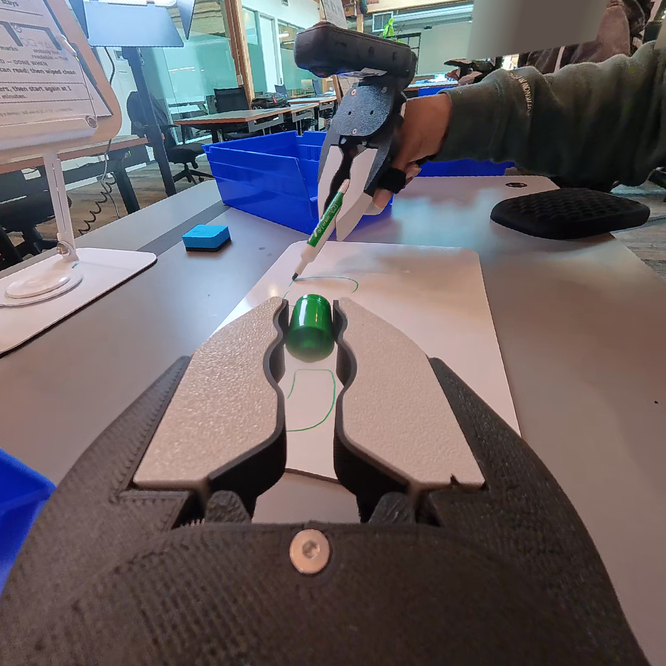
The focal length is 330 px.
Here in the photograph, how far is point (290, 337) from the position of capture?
4.67 inches

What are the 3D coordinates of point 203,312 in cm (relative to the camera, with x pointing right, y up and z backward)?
(-12.8, 2.1, -31.6)

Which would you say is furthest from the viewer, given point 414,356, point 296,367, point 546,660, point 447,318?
point 447,318

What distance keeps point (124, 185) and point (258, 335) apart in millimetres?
2617

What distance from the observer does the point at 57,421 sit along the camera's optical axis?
21.3 cm

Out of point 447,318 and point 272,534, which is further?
point 447,318

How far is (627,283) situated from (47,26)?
63.1 centimetres

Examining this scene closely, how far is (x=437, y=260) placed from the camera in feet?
1.271

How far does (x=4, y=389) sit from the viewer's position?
23.8cm

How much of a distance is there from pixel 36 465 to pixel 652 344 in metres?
0.424

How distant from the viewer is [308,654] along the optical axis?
42mm

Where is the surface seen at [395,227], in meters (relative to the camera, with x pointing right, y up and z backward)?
(0.087, 0.153, -0.480)

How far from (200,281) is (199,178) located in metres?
4.445

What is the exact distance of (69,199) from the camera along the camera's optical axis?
3.406 metres

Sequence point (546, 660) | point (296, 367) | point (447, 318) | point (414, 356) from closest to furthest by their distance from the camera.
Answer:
point (546, 660)
point (414, 356)
point (296, 367)
point (447, 318)

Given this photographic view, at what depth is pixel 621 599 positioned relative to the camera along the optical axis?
0.141 meters

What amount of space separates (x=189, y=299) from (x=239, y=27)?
5967 millimetres

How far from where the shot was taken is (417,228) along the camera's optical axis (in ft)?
1.546

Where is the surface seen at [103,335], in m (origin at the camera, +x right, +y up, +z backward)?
(-0.212, -0.001, -0.291)

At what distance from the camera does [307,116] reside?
183.67 inches

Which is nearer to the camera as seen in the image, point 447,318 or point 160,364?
point 160,364

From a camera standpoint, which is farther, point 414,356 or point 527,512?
point 414,356

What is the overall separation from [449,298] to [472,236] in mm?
169
